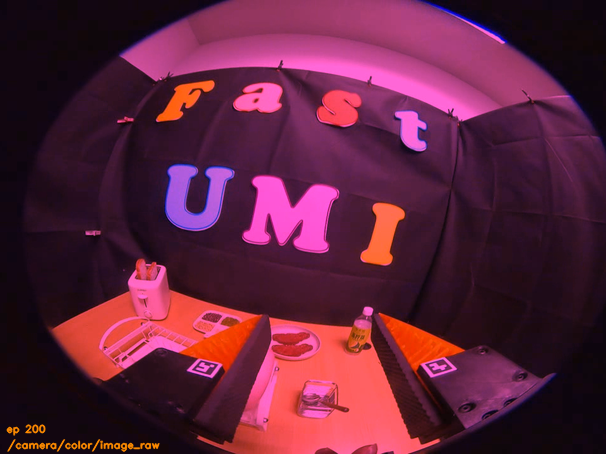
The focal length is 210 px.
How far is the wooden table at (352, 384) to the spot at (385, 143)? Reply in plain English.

The distance of the wooden table at (352, 384) from the spot at (385, 143) is about 42.4 inches.

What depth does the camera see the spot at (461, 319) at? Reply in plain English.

Measured from the camera, the spot at (461, 319) is 24.7 inches away.

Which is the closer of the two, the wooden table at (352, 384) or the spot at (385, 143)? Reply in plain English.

For the wooden table at (352, 384) versus the spot at (385, 143), closer to the camera is the wooden table at (352, 384).

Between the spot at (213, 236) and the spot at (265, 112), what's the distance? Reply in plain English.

The distance of the spot at (213, 236) from the spot at (265, 112) is about 26.2 inches.

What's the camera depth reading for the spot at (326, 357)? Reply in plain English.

From the lens, the spot at (326, 357) is about 20.3 inches away.

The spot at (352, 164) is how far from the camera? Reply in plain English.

The z-distance from the camera to the spot at (352, 164) is 33.0 inches.

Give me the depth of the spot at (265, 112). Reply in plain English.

The spot at (265, 112) sits 31.5 inches from the camera.

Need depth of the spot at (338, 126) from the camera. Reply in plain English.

The scene depth at the spot at (338, 126) is 32.6 inches.

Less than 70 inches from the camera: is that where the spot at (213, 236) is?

Yes.

